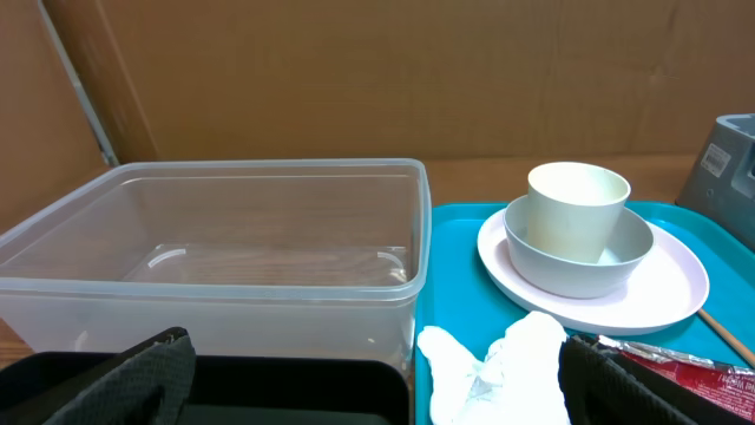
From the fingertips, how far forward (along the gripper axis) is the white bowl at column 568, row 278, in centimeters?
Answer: 17.8 cm
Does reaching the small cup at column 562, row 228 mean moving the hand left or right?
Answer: Right
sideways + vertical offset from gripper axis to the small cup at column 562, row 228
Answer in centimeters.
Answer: 14.4 cm right; 7.1 cm down
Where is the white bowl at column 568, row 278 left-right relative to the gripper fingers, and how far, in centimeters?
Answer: 15.0 cm right
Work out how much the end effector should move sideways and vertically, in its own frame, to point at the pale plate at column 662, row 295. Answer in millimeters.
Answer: 228 mm right; 123 mm down
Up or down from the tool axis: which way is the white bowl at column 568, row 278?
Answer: Down
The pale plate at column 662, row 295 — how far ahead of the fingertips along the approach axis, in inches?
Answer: 6.9 in
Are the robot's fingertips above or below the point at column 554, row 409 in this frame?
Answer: Above
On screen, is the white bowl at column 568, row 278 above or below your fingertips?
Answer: Above
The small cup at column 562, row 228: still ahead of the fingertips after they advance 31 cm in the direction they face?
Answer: No
